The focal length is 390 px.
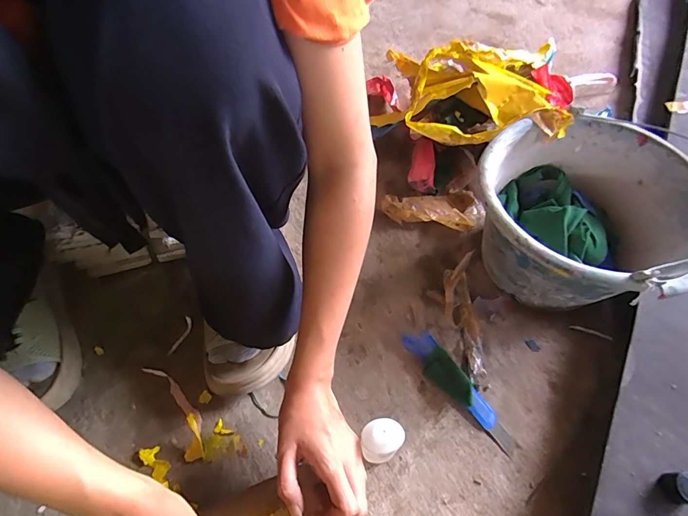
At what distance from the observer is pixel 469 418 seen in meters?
0.433

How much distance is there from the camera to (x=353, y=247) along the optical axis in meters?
0.321

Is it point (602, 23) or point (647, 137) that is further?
point (602, 23)

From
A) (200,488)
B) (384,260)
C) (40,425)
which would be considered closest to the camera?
(40,425)

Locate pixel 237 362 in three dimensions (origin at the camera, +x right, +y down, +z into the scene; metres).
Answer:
(-0.122, 0.120, 0.444)

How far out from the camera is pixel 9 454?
0.264 meters

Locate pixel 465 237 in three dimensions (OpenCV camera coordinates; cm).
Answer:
(18.0, -3.1, 56.8)

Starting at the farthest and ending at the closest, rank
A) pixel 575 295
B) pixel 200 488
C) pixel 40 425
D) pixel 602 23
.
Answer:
1. pixel 602 23
2. pixel 575 295
3. pixel 200 488
4. pixel 40 425

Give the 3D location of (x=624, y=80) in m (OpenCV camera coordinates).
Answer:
(0.535, -0.338, 0.734)

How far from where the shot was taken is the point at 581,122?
1.581 feet

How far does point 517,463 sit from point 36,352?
1.776 feet

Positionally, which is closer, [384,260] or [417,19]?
[384,260]

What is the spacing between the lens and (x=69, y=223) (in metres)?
0.480

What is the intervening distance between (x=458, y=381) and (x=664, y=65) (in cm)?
76.2

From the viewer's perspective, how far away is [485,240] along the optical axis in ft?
1.673

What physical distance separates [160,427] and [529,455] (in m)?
0.408

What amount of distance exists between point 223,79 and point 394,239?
0.422 metres

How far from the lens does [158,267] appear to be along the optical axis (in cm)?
53.4

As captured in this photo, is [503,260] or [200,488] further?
[503,260]

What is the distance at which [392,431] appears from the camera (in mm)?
352

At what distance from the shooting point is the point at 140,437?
42.7 cm

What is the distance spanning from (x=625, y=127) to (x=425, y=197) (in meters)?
0.259

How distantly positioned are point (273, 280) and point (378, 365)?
8.37 inches
